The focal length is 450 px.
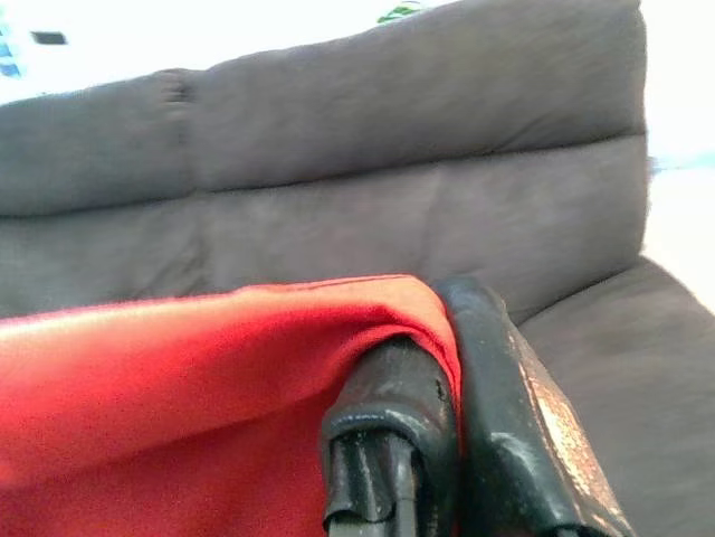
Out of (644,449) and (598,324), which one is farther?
(598,324)

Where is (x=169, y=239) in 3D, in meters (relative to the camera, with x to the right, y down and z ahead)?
(-0.336, -0.039, 0.813)

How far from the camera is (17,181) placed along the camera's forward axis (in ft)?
2.753

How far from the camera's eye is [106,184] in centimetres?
82.2

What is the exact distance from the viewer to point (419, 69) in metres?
0.601

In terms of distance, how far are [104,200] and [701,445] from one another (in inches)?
36.48

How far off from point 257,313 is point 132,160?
0.850m

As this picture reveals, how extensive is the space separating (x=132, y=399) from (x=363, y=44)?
641mm

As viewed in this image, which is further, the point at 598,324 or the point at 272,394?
the point at 598,324

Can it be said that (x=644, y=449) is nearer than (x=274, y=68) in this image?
Yes

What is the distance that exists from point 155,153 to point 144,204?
98 mm

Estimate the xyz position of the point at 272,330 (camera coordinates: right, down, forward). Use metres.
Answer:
(-0.012, 0.010, 0.066)

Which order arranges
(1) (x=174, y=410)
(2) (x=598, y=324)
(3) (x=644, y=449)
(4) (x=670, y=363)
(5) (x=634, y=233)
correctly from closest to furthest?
1. (1) (x=174, y=410)
2. (3) (x=644, y=449)
3. (4) (x=670, y=363)
4. (2) (x=598, y=324)
5. (5) (x=634, y=233)

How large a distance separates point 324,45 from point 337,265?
322 mm

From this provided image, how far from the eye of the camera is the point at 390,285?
2.85 inches

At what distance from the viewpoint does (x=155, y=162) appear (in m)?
0.799

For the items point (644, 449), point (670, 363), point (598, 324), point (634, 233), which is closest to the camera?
point (644, 449)

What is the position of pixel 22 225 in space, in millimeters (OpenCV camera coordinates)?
(-639, -69, 863)

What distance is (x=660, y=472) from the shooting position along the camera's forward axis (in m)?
0.369

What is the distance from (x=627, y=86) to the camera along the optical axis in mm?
596

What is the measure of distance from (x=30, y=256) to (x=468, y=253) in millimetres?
804

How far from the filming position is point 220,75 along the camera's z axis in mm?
719

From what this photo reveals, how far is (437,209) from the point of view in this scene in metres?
0.657
